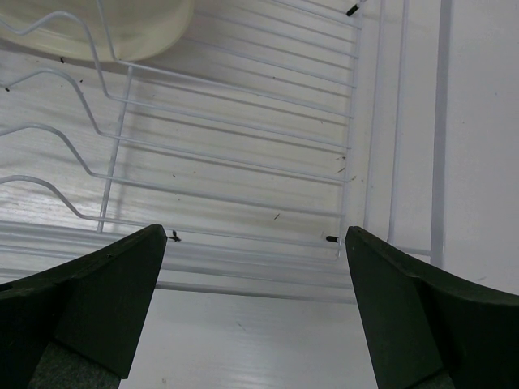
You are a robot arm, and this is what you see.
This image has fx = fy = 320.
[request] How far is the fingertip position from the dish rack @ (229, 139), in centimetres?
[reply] 15.1 cm.
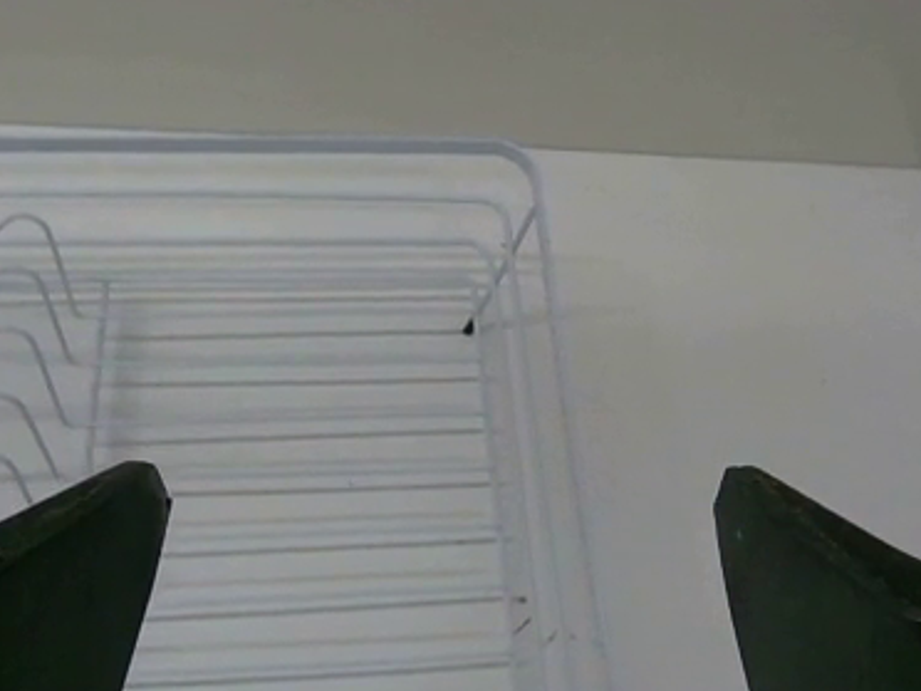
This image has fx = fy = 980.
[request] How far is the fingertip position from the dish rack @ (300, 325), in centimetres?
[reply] 39.1 cm.
